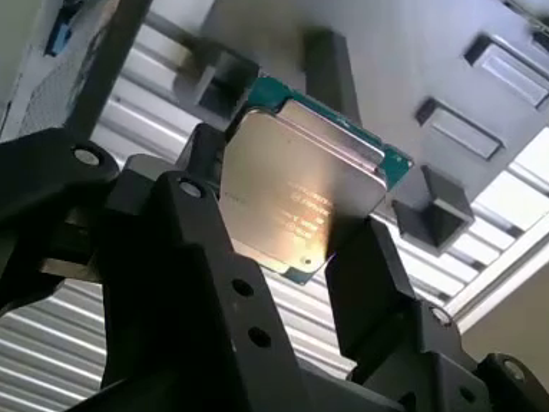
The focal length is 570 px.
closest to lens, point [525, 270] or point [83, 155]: Point [83, 155]
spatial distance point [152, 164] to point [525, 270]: 398 millimetres
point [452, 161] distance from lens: 384 millimetres
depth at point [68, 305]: 481 millimetres
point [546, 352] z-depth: 1691 millimetres
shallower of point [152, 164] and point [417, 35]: Point [152, 164]
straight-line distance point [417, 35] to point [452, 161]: 93 millimetres
